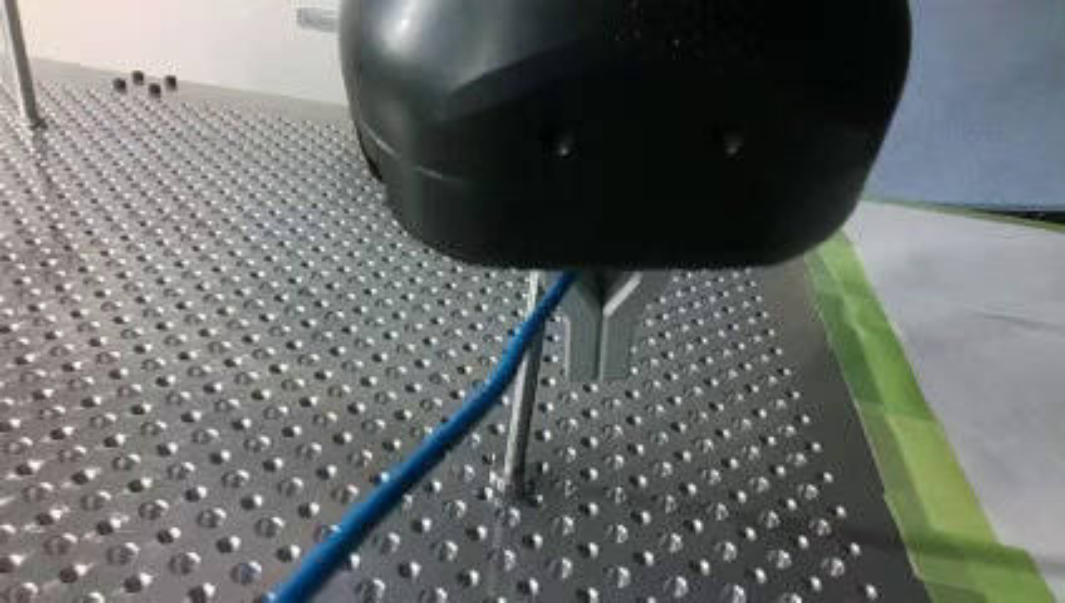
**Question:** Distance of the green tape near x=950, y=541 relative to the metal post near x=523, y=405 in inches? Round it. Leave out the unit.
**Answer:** 7

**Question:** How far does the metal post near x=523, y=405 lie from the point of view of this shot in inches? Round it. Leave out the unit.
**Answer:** 11

